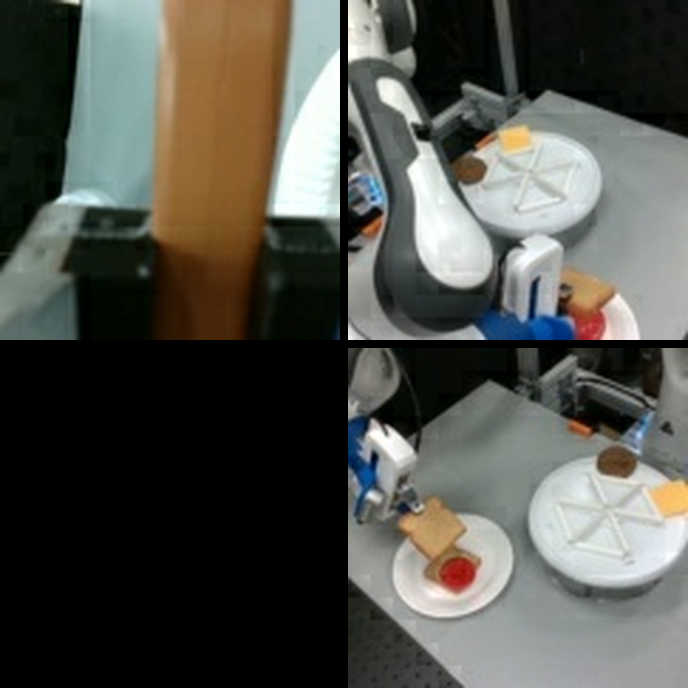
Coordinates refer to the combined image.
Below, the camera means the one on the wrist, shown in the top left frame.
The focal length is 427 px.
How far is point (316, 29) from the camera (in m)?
0.254
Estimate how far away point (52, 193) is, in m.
0.760
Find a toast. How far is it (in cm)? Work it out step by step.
Pixel: (219, 142)
Endpoints: (158, 167), (271, 172)
Span in pixels = √((271 - 158)² + (172 - 167)²) = 113 px
Actual span ≈ 1.5 cm
Depth = focal length · actual span / span in pixels = 427 · 1.5 / 113 = 5.7 cm
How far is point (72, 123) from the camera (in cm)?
63.8
